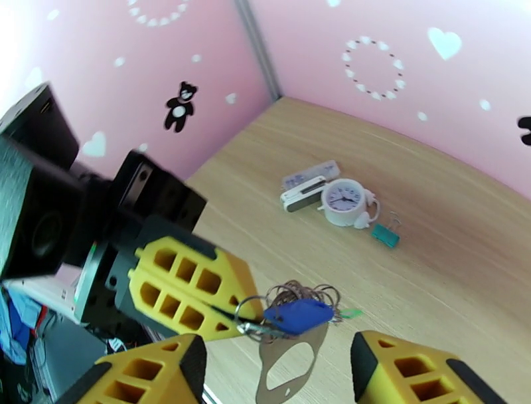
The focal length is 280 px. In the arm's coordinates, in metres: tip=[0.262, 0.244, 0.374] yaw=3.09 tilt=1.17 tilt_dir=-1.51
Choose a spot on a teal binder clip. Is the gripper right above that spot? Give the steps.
Teal binder clip: pixel (384, 235)
Going straight down, the gripper lands at: (339, 382)
Gap right in the picture ≈ 0.109 m
Gap up in the picture ≈ 0.244 m
Picture right, in the arm's axes = (cos(yaw), sin(yaw)) = (cos(3.09), sin(3.09)) = (-0.999, 0.052)
Picture up, in the arm's axes = (-sin(yaw), cos(yaw)) = (-0.052, -0.999)
Move = gap right × picture right + gap up × picture up = 0.109 × (-0.999, 0.052) + 0.244 × (-0.052, -0.999) = (-0.122, -0.238) m
Target = tip + move = (0.262, 0.244) + (-0.122, -0.238) = (0.140, 0.006) m
Distance to move = √((-0.122)² + (-0.238)²) = 0.267 m
Lined up (within 0.02 m)? 0.267 ≥ 0.02, so no
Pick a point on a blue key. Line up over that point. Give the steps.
Blue key: pixel (298, 315)
Going straight down, the gripper lands at: (339, 382)
Gap right in the picture ≈ 0.002 m
Gap up in the picture ≈ 0.019 m
Picture right, in the arm's axes = (cos(yaw), sin(yaw)) = (cos(3.09), sin(3.09)) = (-0.999, 0.052)
Picture up, in the arm's axes = (-sin(yaw), cos(yaw)) = (-0.052, -0.999)
Move = gap right × picture right + gap up × picture up = 0.002 × (-0.999, 0.052) + 0.019 × (-0.052, -0.999) = (-0.003, -0.019) m
Target = tip + move = (0.262, 0.244) + (-0.003, -0.019) = (0.259, 0.225) m
Distance to move = √((-0.003)² + (-0.019)²) = 0.019 m
Lined up to begin with (within 0.02 m)? 0.019 < 0.02, so yes
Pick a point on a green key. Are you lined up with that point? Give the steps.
Green key: pixel (350, 311)
Going straight down, the gripper lands at: (339, 382)
Gap right in the picture ≈ 0.027 m
Gap up in the picture ≈ 0.120 m
Picture right, in the arm's axes = (cos(yaw), sin(yaw)) = (cos(3.09), sin(3.09)) = (-0.999, 0.052)
Picture up, in the arm's axes = (-sin(yaw), cos(yaw)) = (-0.052, -0.999)
Move = gap right × picture right + gap up × picture up = 0.027 × (-0.999, 0.052) + 0.120 × (-0.052, -0.999) = (-0.033, -0.118) m
Target = tip + move = (0.262, 0.244) + (-0.033, -0.118) = (0.229, 0.126) m
Distance to move = √((-0.033)² + (-0.118)²) = 0.123 m
Lined up (within 0.02 m)? 0.123 ≥ 0.02, so no
